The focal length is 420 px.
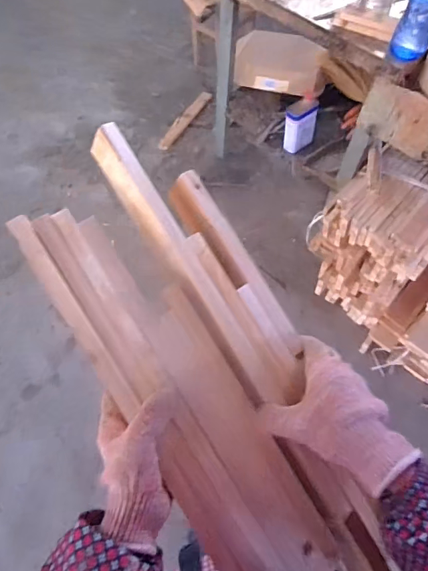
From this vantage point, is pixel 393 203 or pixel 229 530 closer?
pixel 229 530

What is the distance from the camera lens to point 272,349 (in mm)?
451

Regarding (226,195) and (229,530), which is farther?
(226,195)

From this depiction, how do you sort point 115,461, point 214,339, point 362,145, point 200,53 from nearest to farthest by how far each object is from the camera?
point 115,461 < point 214,339 < point 362,145 < point 200,53

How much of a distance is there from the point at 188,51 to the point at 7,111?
1.00 metres

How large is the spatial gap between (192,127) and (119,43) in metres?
0.74

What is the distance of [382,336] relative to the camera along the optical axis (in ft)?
4.37

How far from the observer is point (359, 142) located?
1259mm

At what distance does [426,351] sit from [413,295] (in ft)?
0.55

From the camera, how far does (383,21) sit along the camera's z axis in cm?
106.7

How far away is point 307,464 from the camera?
43.8cm

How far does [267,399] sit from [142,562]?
178 mm

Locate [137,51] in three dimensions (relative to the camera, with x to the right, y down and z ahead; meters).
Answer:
(-0.408, -1.242, 2.166)

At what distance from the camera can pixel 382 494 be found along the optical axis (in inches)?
14.69

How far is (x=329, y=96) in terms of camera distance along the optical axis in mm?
1643

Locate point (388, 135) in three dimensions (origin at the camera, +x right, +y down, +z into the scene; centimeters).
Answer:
(49.9, -42.9, 118.1)

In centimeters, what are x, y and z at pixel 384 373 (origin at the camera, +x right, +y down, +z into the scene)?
(59.5, 30.5, 147.9)

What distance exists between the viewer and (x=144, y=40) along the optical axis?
2224 millimetres

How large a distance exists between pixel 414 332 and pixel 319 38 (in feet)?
2.91

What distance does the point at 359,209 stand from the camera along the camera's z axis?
119.8 centimetres

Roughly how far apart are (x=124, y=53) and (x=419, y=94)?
5.366 ft

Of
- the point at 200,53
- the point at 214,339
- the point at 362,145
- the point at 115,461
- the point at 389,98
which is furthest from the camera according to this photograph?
the point at 200,53

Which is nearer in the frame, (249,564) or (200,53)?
(249,564)
